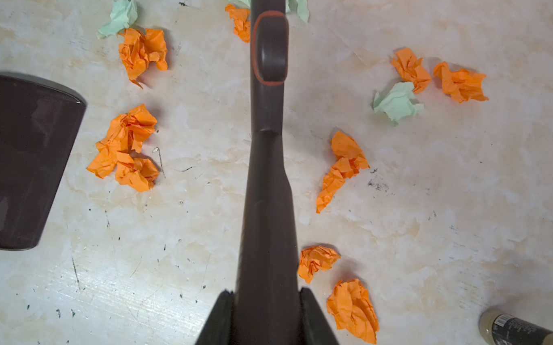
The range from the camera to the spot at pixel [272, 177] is 4.6 in.
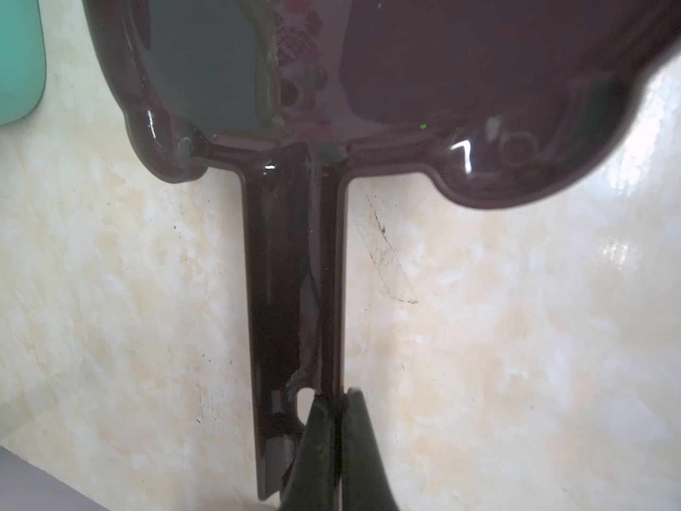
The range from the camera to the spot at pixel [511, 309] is 5.7 in.
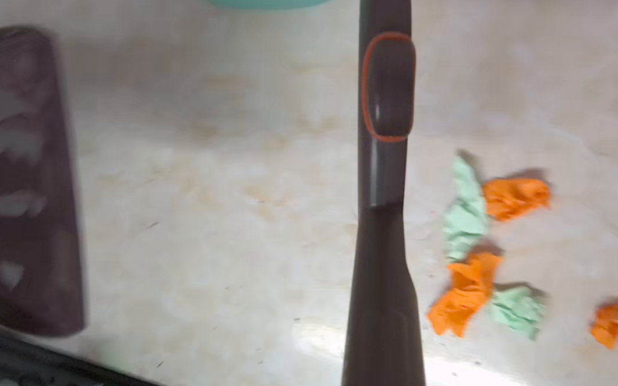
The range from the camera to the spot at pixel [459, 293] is 12.9 in.
